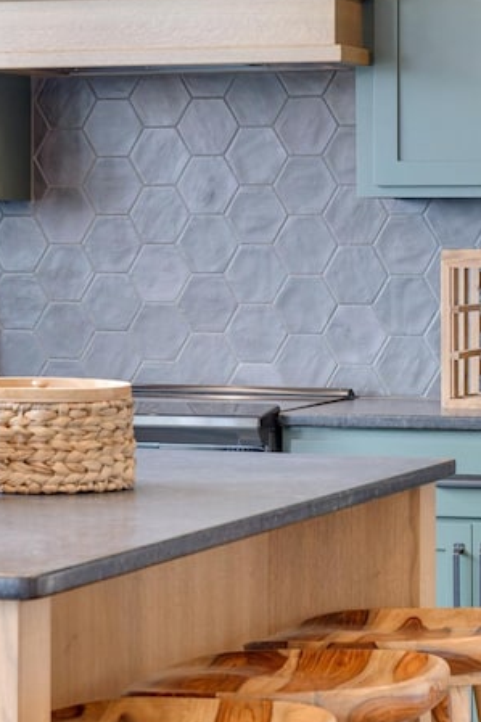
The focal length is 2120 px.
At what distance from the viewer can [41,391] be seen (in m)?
2.94

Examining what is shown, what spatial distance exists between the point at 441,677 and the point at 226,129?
2598 millimetres

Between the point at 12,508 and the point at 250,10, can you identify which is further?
the point at 250,10

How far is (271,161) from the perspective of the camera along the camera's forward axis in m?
5.19

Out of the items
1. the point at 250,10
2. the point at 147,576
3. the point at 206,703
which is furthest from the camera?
the point at 250,10

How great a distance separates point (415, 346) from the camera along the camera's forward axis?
5.11 meters

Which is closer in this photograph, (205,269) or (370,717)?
(370,717)

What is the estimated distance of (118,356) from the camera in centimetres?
533

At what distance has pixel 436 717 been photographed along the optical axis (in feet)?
10.2

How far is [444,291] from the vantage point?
4742 mm

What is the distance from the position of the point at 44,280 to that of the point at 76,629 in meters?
2.63

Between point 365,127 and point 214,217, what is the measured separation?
55 cm

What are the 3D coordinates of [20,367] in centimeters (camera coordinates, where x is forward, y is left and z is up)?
(539, 56, -2)

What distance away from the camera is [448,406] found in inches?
188

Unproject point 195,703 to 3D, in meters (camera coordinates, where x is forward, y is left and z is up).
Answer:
(2.59, 0.05, -0.41)

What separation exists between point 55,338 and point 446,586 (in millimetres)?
1309

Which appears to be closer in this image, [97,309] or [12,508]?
[12,508]

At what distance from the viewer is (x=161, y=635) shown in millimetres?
3102

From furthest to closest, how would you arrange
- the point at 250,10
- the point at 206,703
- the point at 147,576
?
the point at 250,10 > the point at 147,576 > the point at 206,703

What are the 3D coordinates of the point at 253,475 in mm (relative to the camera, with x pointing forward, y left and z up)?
(3220, -19, -172)

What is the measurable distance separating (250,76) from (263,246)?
42cm

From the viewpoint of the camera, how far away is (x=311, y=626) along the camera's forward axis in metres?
3.27

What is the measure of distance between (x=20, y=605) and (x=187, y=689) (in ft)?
2.07
